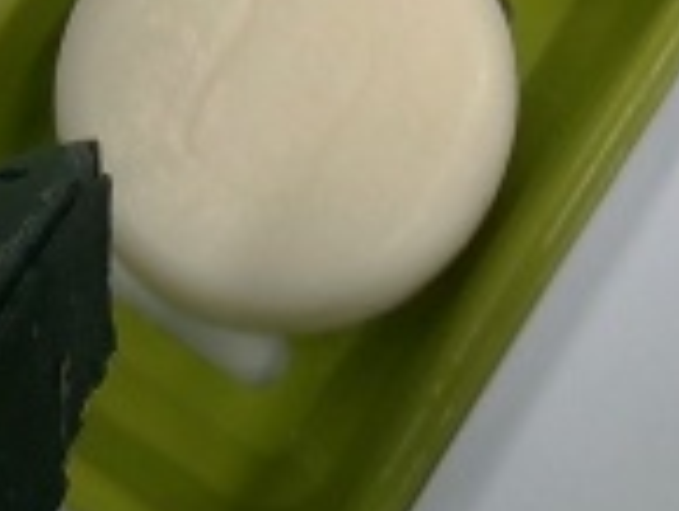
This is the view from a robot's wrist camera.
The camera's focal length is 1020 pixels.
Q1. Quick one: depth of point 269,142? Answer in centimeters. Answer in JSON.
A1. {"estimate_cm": 13.4}

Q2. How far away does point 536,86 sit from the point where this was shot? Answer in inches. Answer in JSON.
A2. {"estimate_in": 6.7}

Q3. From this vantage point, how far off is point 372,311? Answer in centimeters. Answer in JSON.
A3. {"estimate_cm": 14.0}

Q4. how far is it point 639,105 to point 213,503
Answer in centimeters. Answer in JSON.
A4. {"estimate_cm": 8.6}

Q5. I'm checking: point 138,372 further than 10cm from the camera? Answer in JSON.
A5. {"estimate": true}

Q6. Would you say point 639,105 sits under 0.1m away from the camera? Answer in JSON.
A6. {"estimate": false}

